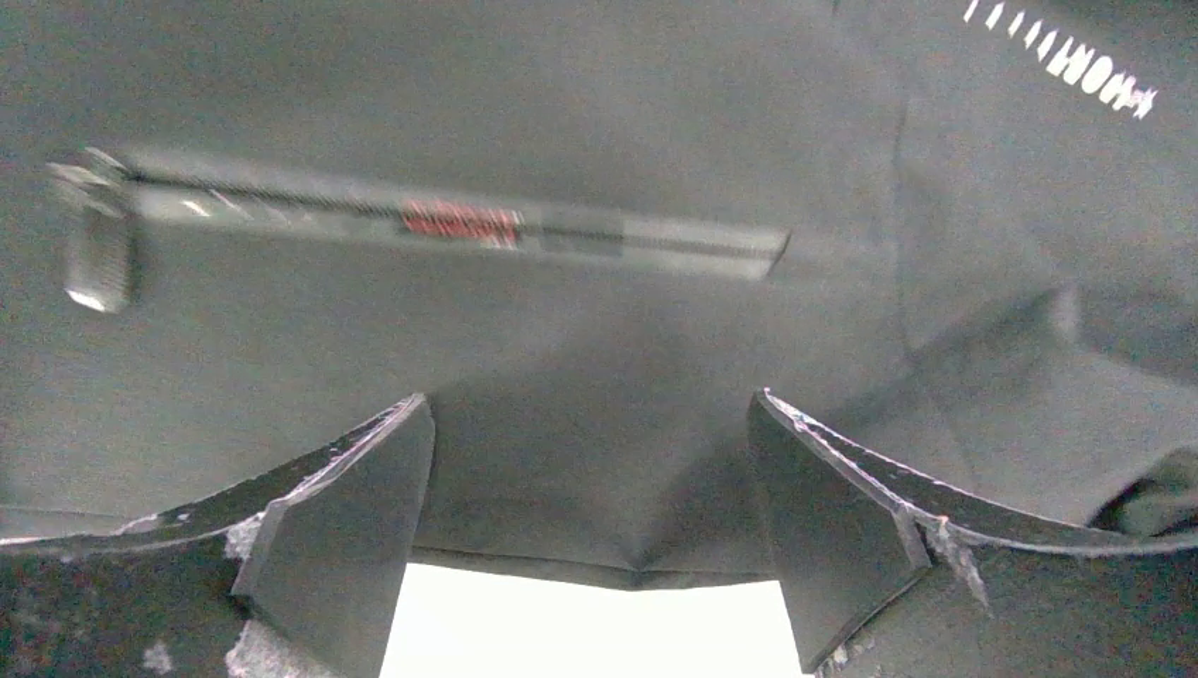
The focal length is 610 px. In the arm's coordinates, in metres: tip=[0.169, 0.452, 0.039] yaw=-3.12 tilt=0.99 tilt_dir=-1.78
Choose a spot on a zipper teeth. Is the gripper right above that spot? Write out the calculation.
Zipper teeth: pixel (363, 208)
Spot straight below the gripper: (564, 405)
Gap right in the image ≈ -0.054 m
Gap up in the image ≈ 0.051 m
Image right, in the arm's axes = (cos(yaw), sin(yaw)) = (cos(-3.12), sin(-3.12)) = (-1.000, -0.022)
Image up, in the arm's axes = (-sin(yaw), cos(yaw)) = (0.022, -1.000)
Move = gap right × image right + gap up × image up = -0.054 × (-1.000, -0.022) + 0.051 × (0.022, -1.000) = (0.055, -0.050) m
Goal = tip + move = (0.169, 0.452) + (0.055, -0.050) = (0.224, 0.402) m
Distance to move = √(0.055² + (-0.050)²) = 0.074 m
Lined up (within 0.02 m)? 0.074 ≥ 0.02, so no
